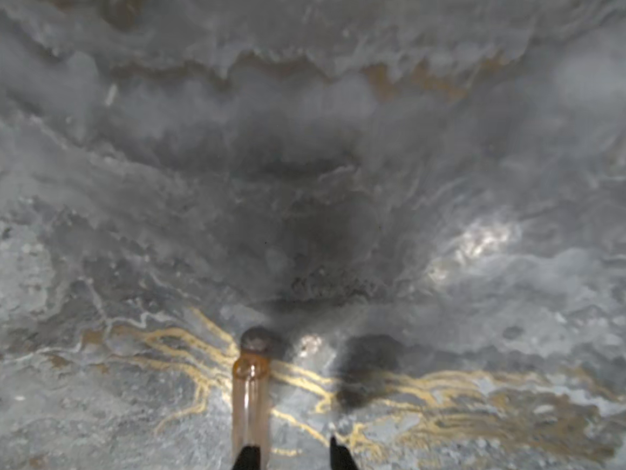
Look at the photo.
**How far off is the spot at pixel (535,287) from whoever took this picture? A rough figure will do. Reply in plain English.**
In camera coordinates, the spot at pixel (535,287) has a depth of 9 cm.

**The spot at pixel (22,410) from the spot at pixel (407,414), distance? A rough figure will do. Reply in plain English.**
The vector from the spot at pixel (22,410) to the spot at pixel (407,414) has a length of 12 cm.

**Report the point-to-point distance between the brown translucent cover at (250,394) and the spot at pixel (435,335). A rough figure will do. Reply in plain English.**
The 3D distance between the brown translucent cover at (250,394) and the spot at pixel (435,335) comes to 5 cm.

